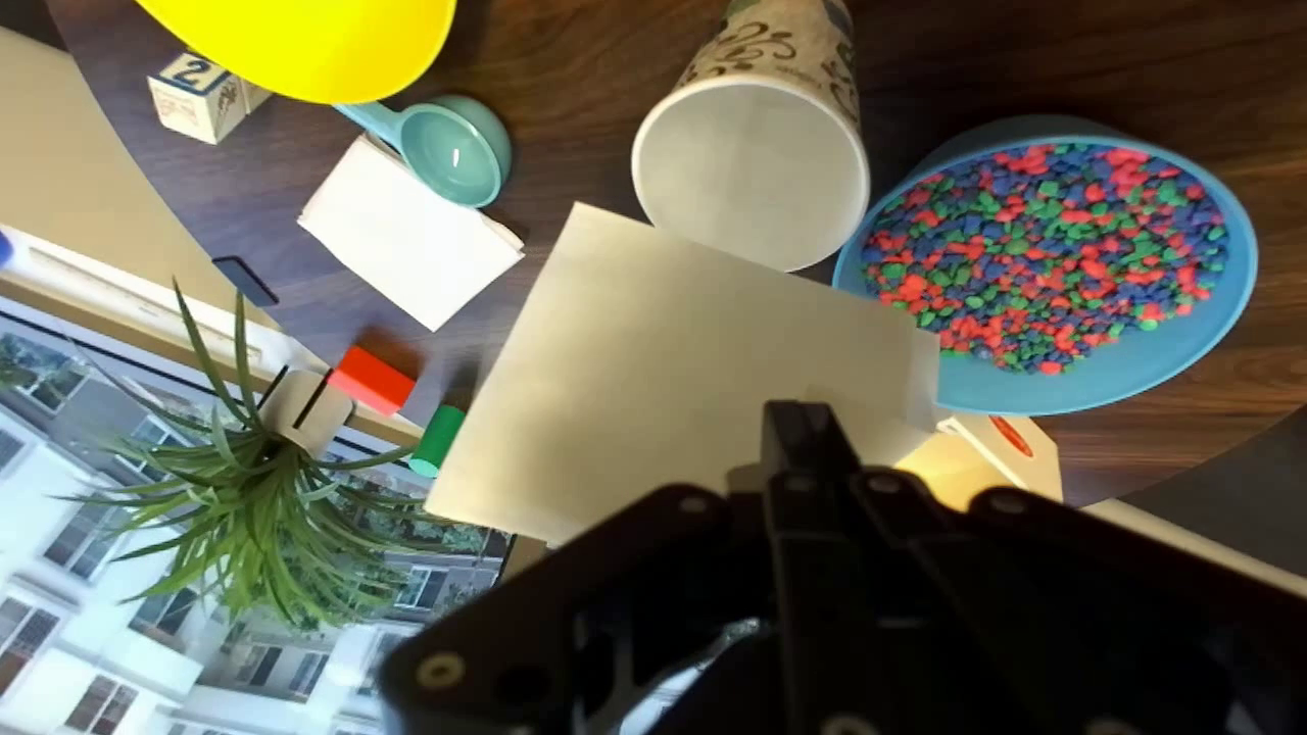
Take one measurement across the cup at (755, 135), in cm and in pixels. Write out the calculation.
True size ≈ 7.8 cm
Edge pixels: (637, 135), (860, 135)
Size in the image = 860 - 637 = 223 px
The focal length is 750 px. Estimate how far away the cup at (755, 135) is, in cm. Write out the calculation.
Distance from the camera = focal length × true size / size in the image = 750 × 7.8 / 223 = 26.2 cm
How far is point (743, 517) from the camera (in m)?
0.126
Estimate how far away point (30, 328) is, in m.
1.131
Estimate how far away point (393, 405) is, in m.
0.639
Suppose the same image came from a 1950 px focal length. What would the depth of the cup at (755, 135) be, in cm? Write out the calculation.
Distance from the camera = focal length × true size / size in the image = 1950 × 7.8 / 223 = 68.2 cm
